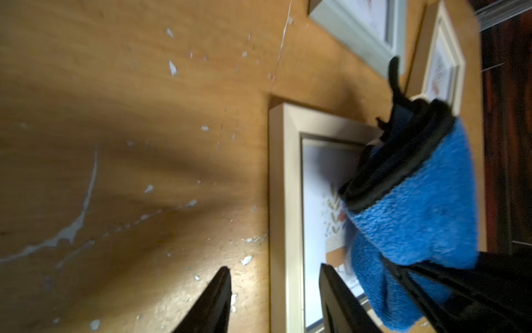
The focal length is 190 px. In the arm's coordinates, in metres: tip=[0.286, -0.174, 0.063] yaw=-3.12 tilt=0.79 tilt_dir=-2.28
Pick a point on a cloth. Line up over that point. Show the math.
Cloth: pixel (417, 207)
Spot straight below the gripper: (231, 245)
Gap right in the image: about 0.078 m
Gap up in the image: about 0.029 m
Image right, in the arm's axes = (cos(yaw), sin(yaw)) = (cos(-3.12), sin(-3.12)) = (-1.000, -0.022)
Image up, in the arm's axes = (-sin(yaw), cos(yaw)) = (0.022, -1.000)
Move = gap right * image right + gap up * image up = 0.078 * (-1.000, -0.022) + 0.029 * (0.022, -1.000) = (-0.077, -0.031) m
Target = tip + move = (0.286, -0.174) + (-0.077, -0.031) = (0.209, -0.205) m
Length of the move = sqrt((-0.077)^2 + (-0.031)^2) = 0.083 m
Lined up before the move (within 0.02 m)? 0.083 >= 0.02, so no
